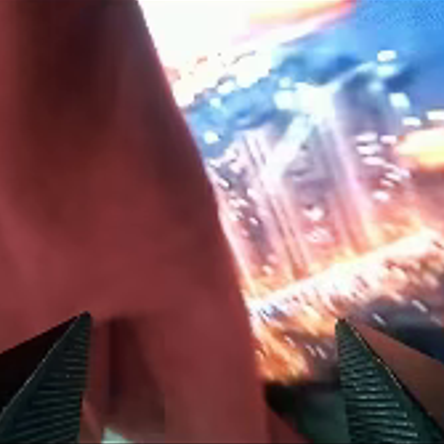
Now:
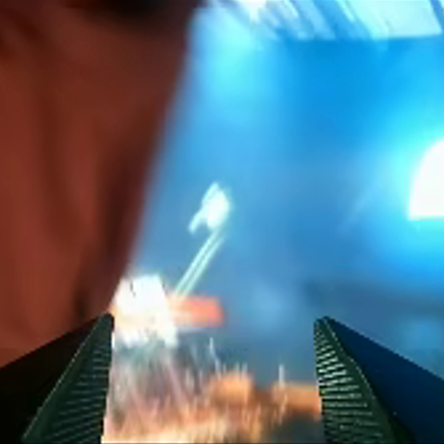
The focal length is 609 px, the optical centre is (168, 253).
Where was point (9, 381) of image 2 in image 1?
on the gripper
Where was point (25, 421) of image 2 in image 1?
on the gripper
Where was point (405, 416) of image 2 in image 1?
on the gripper
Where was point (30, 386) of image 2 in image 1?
on the gripper
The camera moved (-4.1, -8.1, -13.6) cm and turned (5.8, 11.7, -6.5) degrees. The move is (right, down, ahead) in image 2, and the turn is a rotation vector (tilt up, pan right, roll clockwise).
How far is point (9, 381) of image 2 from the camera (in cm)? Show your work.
In image 1: it moves with the camera, so can't triangulate
Estimated depth ≈ 12.7 cm
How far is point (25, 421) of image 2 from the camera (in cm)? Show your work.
In image 1: it moves with the camera, so can't triangulate
Estimated depth ≈ 12.1 cm
